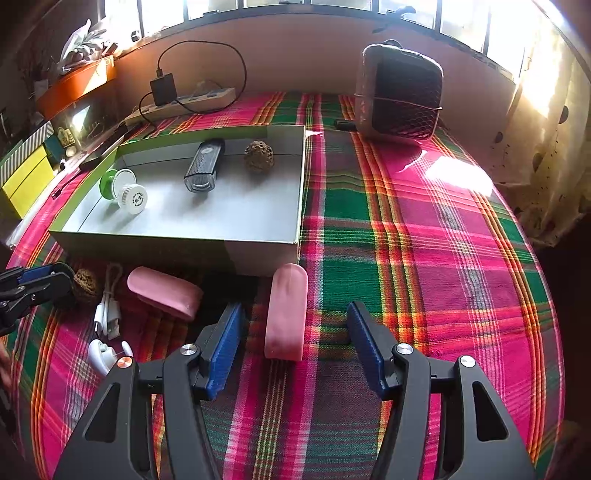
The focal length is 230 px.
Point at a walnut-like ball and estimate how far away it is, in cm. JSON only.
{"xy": [257, 154], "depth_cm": 18.3}
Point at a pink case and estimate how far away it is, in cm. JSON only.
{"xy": [175, 295], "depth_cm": 10.9}
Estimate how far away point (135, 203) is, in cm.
16.7
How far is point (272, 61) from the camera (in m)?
0.365
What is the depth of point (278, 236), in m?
0.158
